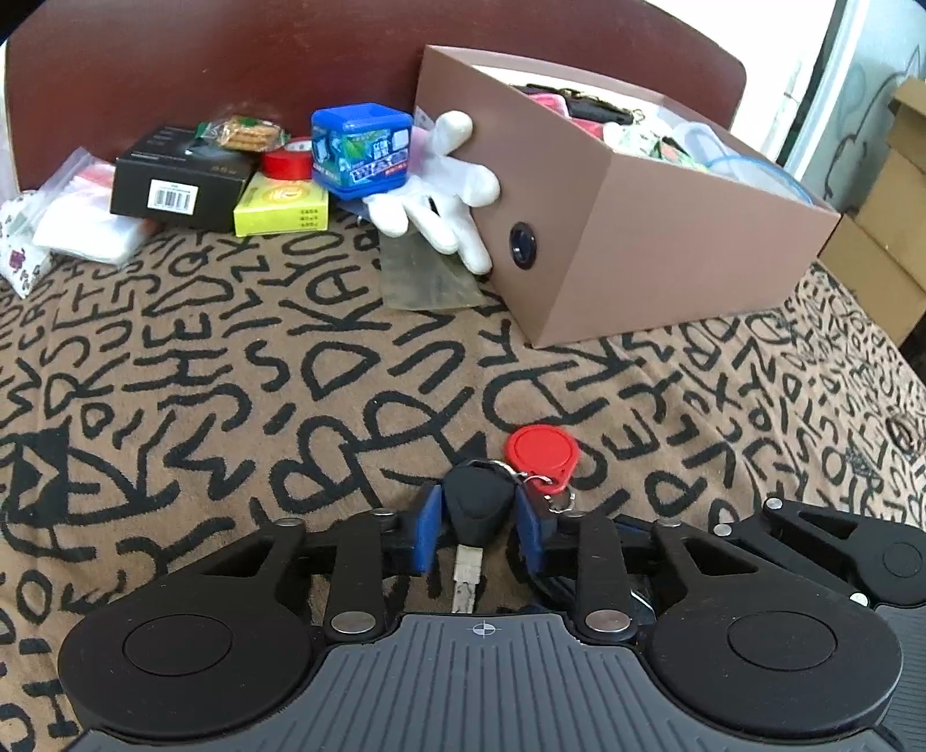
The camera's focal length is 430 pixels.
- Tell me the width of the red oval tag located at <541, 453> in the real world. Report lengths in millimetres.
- approximately 31 mm
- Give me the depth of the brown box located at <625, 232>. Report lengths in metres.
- approximately 0.183 m
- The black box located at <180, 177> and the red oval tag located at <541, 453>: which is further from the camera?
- the black box
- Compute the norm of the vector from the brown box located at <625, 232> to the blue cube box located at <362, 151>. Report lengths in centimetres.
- approximately 17.0 cm
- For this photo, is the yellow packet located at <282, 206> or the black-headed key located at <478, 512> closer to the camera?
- the black-headed key
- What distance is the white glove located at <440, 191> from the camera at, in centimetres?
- approximately 26.2 cm
